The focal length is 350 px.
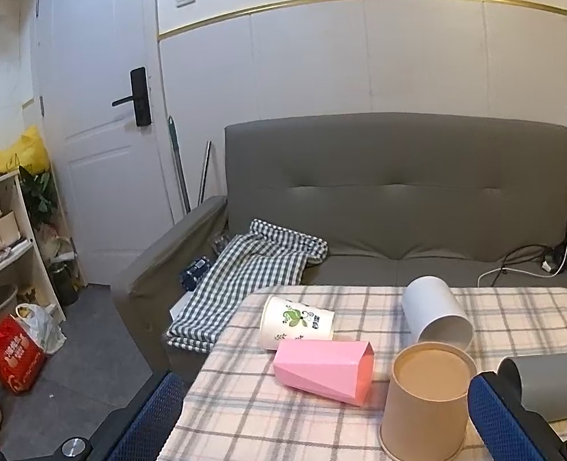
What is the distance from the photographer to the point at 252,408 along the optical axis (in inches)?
13.27

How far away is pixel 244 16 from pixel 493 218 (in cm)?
108.4

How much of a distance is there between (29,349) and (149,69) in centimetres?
124.9

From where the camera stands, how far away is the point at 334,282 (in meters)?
0.96

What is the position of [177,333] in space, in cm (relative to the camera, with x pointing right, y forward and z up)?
(-26.0, 79.1, -23.9)

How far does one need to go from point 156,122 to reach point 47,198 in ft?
2.60

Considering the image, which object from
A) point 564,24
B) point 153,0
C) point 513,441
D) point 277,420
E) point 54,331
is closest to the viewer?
point 513,441

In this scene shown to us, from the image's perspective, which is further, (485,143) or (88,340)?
(88,340)

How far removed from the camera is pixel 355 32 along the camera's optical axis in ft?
3.31

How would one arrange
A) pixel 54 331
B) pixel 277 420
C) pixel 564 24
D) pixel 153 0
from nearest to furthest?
pixel 277 420 → pixel 564 24 → pixel 153 0 → pixel 54 331

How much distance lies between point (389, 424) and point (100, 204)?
67.77 inches

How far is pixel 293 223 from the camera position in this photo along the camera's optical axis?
115.2cm

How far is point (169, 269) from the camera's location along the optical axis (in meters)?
0.97

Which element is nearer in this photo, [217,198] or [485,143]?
[485,143]

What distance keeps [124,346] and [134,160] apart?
2.613ft

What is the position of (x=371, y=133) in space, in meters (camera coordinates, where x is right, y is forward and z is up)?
(0.262, 1.024, 0.301)

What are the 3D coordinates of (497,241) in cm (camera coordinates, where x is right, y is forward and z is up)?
(65.7, 94.4, -1.9)

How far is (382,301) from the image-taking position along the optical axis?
0.50 meters

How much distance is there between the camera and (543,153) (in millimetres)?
845

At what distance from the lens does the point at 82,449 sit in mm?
64

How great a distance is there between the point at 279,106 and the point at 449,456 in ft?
3.76

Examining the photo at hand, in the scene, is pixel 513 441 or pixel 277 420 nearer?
pixel 513 441

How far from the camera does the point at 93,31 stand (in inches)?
50.22
